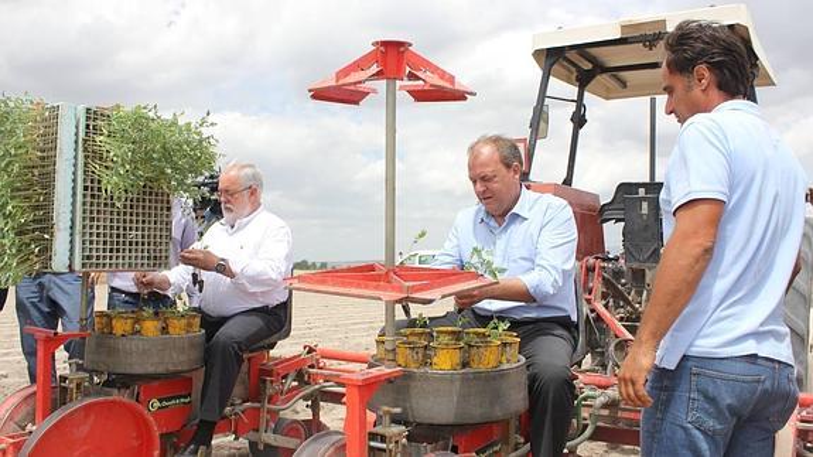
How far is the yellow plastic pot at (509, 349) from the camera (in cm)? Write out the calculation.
Edges: (509, 332), (510, 363)
True size ≈ 11.8 cm
Apparent size = sqrt((510 - 509)^2 + (363 - 332)^2) = 31 px
Focal length ≈ 840 px
Distance = focal length * true size / apparent size = 840 * 11.8 / 31 = 319.7 cm
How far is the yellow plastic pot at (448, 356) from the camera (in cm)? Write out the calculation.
Edges: (430, 356), (462, 356)
True size ≈ 11.4 cm
Apparent size = 462 - 430 = 32 px
Distance = focal length * true size / apparent size = 840 * 11.4 / 32 = 299.2 cm
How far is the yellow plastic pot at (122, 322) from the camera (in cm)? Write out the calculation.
Edges: (111, 324), (135, 324)
True size ≈ 11.5 cm
Apparent size = 135 - 111 = 24 px
Distance = focal length * true size / apparent size = 840 * 11.5 / 24 = 402.5 cm
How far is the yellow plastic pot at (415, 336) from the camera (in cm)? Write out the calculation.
Edges: (401, 333), (431, 334)
True size ≈ 11.5 cm
Apparent size = sqrt((431 - 401)^2 + (334 - 333)^2) = 30 px
Distance = focal length * true size / apparent size = 840 * 11.5 / 30 = 322.0 cm
